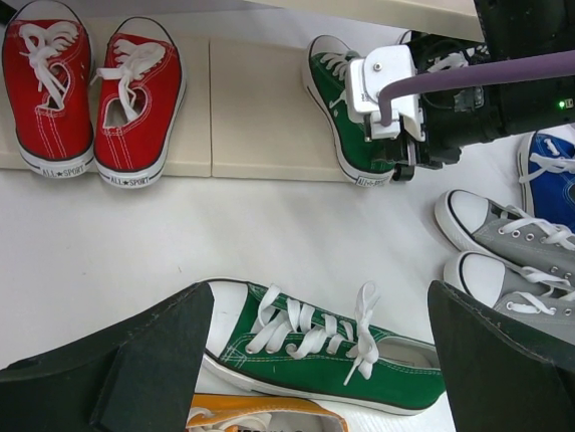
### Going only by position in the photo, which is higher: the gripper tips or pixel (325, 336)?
The gripper tips.

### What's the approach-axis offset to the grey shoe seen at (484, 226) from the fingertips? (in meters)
0.238 metres.

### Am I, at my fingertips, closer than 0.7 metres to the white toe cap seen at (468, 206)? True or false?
True.

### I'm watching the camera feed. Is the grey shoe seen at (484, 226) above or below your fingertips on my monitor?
Above.

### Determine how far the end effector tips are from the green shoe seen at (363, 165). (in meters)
0.337 metres.

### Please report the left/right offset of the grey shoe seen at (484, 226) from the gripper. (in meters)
Right: 0.199 metres.

